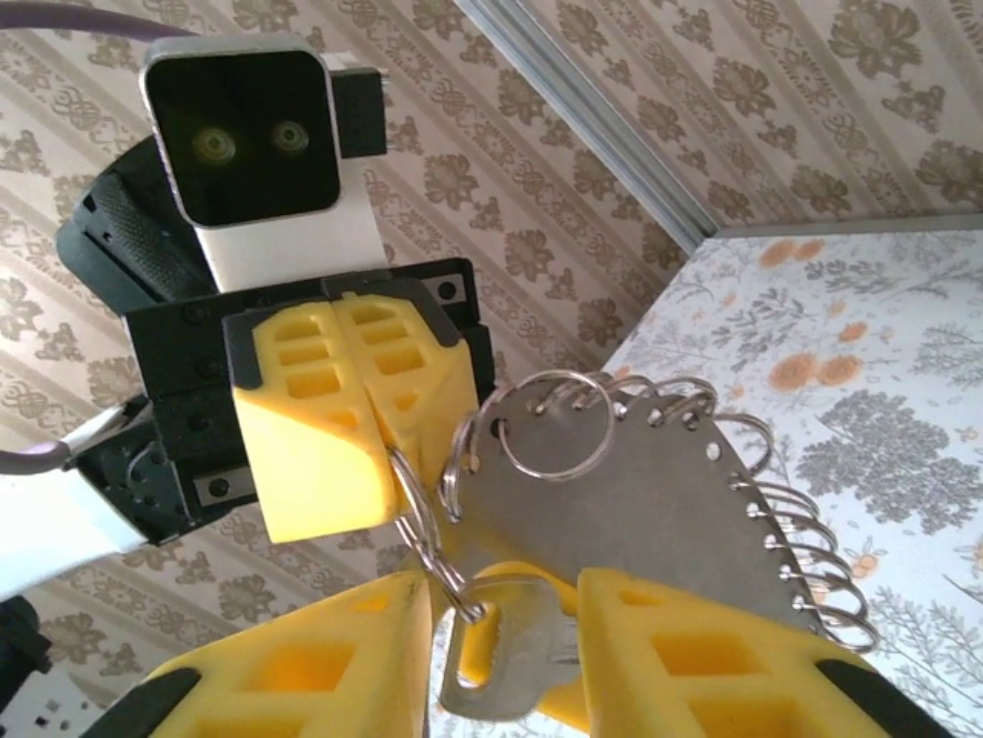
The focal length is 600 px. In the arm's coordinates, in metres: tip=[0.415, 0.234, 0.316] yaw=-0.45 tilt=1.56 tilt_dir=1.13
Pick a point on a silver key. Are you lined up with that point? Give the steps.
Silver key: at (538, 671)
Where the gripper would land if lowered vertically: below the image
Error right in the image ≈ -0.019 m
Error up in the image ≈ 0.012 m
Image right, in the arm's axes = (cos(yaw), sin(yaw)) = (cos(-0.45), sin(-0.45)) = (0.900, -0.435)
Image up, in the arm's axes = (-sin(yaw), cos(yaw)) = (0.435, 0.900)
Move = error right * image right + error up * image up = -0.019 * (0.900, -0.435) + 0.012 * (0.435, 0.900) = (-0.012, 0.019) m
Target = tip + move = (0.415, 0.234) + (-0.012, 0.019) = (0.403, 0.253) m
Distance to move = sqrt((-0.012)^2 + 0.019^2) = 0.022 m
Lined up (within 0.02 m)? 0.022 >= 0.02, so no
